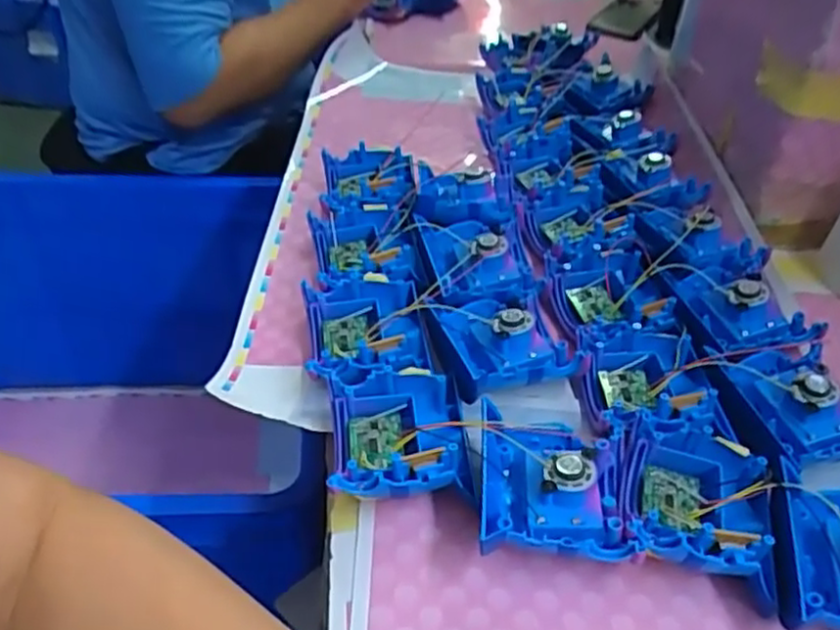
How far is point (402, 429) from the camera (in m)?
0.38
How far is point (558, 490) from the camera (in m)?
0.36
